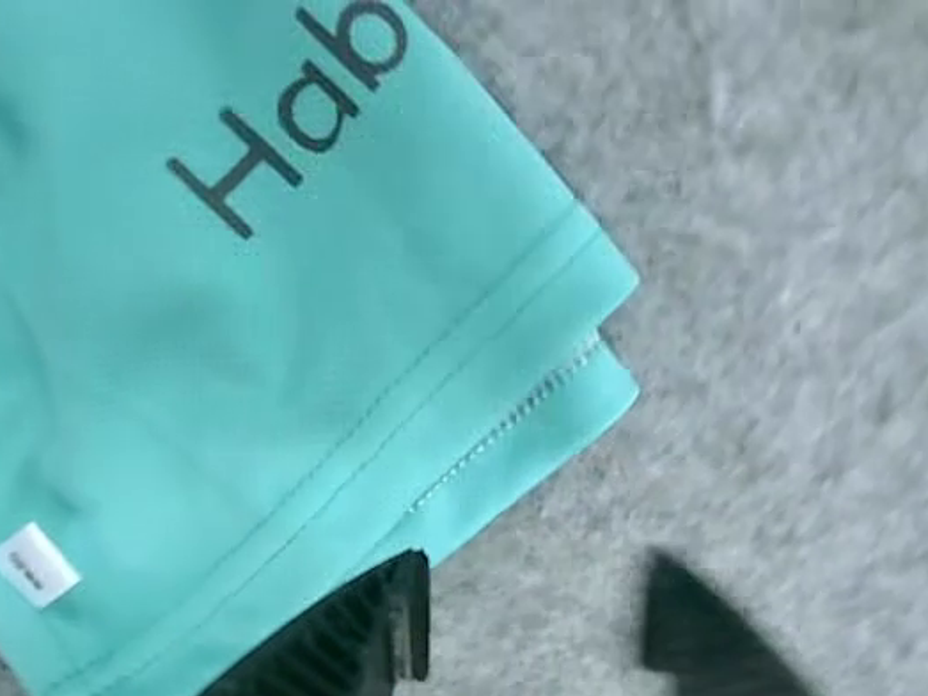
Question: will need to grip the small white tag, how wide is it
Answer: 1.6 centimeters

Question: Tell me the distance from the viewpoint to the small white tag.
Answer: 16.5 centimeters

